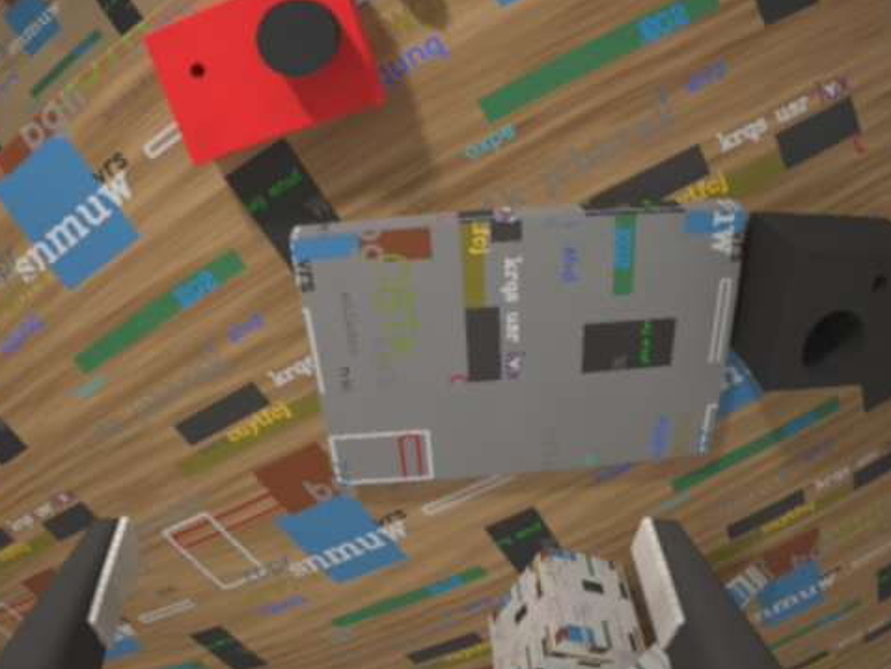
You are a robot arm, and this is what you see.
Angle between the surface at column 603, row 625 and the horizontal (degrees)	90
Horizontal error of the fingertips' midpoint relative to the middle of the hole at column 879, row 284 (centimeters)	18.8
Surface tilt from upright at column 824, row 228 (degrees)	0
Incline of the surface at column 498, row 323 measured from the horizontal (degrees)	0
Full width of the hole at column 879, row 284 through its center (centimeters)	0.8
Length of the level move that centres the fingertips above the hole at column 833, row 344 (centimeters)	17.5
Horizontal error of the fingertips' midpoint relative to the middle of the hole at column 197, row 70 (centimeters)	9.5
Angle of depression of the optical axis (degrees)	61
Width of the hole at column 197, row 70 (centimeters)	0.5
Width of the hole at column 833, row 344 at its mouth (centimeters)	3.1
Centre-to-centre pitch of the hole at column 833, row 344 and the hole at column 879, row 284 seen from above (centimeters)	3.1
